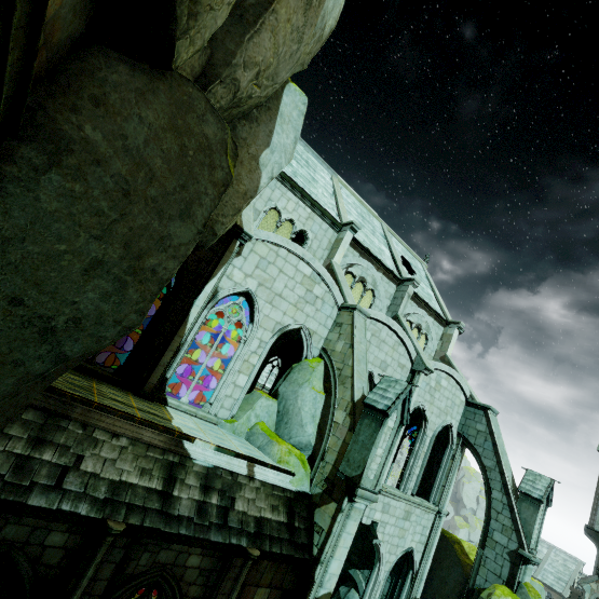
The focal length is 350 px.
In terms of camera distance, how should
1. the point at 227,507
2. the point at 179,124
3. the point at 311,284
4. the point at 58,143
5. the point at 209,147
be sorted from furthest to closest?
the point at 311,284 > the point at 227,507 > the point at 209,147 > the point at 179,124 > the point at 58,143

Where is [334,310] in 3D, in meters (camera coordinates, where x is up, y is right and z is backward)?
(-0.47, 1.56, -15.27)

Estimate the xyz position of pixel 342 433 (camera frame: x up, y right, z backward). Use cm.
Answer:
(-448, 147, -1163)

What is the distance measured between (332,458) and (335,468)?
36cm

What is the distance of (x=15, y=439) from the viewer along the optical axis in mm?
7035

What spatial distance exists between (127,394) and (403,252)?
2289 centimetres

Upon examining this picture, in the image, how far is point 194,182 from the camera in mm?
5552

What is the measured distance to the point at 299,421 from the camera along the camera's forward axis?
12.7 meters

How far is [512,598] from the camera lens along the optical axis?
14.5 meters

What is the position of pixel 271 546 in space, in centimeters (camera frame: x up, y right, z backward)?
(-665, -74, -947)

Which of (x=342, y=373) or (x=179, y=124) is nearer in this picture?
(x=179, y=124)

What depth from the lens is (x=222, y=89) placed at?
247 inches

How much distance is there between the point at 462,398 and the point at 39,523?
2046 centimetres

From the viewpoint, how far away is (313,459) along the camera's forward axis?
12503mm

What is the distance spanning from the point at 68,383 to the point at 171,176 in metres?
6.37

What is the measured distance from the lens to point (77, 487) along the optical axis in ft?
23.9

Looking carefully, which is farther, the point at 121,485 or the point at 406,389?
the point at 406,389

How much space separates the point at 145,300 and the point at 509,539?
1980cm

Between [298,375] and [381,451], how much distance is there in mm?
4462

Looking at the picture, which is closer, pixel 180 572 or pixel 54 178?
pixel 54 178

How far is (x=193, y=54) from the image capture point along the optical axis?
449 cm

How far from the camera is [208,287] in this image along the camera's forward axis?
11.8 meters

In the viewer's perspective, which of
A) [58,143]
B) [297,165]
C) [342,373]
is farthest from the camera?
[297,165]
